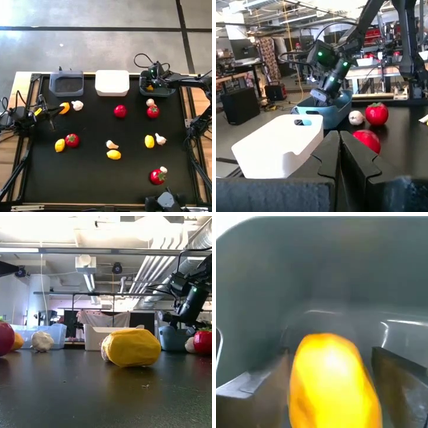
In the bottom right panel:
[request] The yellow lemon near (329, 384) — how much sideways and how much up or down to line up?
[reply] Move 0.4 centimetres to the left and 0.6 centimetres down to align with the yellow lemon near (329, 384).
